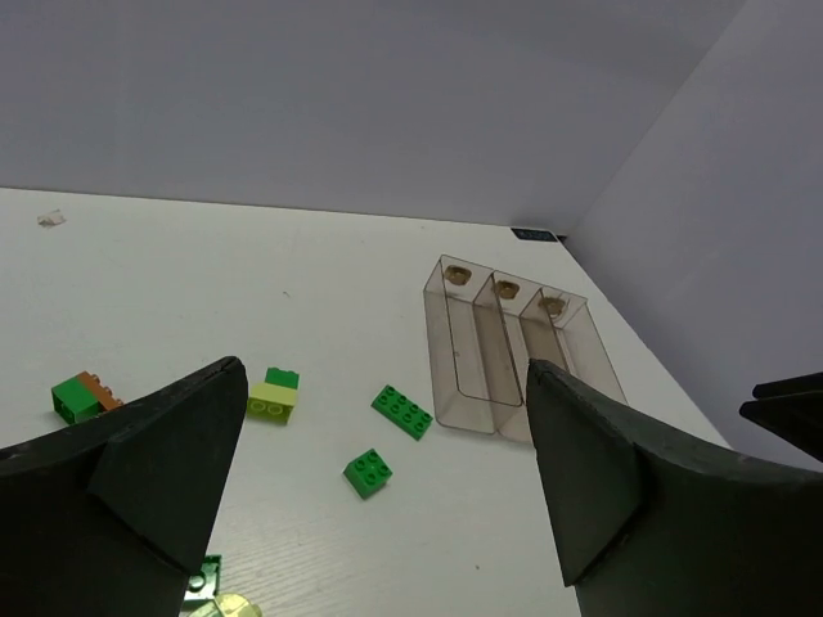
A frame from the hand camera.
Question: A box must be placed so both the dark green square lego near <75, 404> and the yellow-green lego near <273, 401> are to its left in the image. Which one should it sit just beside, the dark green square lego near <75, 404> or the yellow-green lego near <273, 401>?
Answer: the yellow-green lego

Question: If the camera pans left, does the dark green square lego near <75, 404> leave the frame later or earlier than whatever is at the centre right now?
Answer: later

Question: If the image were rotated 180 degrees, which side would the yellow-green lego near <273, 401> be on, left or right?
Answer: right

